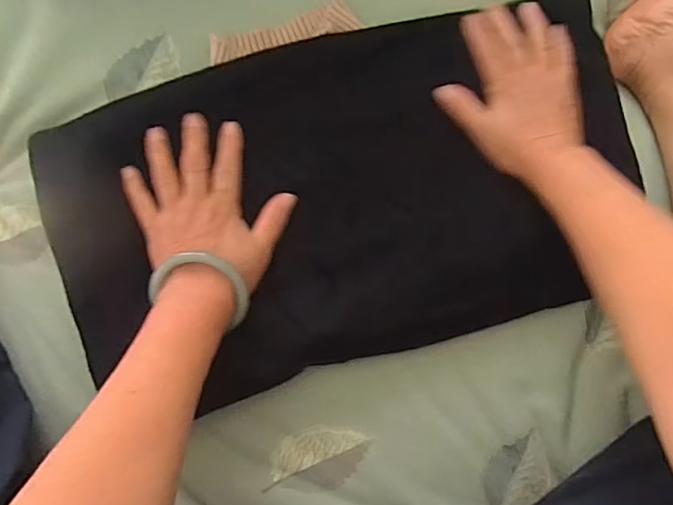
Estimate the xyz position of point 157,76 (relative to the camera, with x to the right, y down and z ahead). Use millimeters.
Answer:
(-157, -156, 480)

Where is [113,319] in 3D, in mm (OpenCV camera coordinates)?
(-177, 54, 440)

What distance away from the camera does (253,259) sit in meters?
0.439

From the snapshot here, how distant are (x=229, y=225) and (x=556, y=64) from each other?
1.053ft

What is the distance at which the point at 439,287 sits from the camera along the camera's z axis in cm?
45.5

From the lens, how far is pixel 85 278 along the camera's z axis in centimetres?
44.1

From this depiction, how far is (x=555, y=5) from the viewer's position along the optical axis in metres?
0.460

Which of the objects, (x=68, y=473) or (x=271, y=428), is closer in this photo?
(x=68, y=473)

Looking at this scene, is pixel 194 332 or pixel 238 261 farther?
pixel 238 261

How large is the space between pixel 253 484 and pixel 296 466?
0.129 ft

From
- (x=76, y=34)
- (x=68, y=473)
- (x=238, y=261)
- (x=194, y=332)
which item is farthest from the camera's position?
(x=76, y=34)

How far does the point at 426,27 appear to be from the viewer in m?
0.449

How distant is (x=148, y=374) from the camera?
14.00 inches

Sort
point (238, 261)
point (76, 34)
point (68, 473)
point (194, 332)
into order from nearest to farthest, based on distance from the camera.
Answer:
point (68, 473)
point (194, 332)
point (238, 261)
point (76, 34)

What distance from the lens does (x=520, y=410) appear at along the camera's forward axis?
1.537ft

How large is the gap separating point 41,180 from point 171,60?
0.148m

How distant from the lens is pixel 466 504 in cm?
47.0

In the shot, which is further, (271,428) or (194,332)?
(271,428)

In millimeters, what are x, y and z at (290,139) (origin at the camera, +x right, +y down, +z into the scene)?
(-38, -99, 458)

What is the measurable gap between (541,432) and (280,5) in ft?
1.513

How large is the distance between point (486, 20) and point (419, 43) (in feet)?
0.247

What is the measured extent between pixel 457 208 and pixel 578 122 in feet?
0.416

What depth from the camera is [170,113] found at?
45.7 centimetres
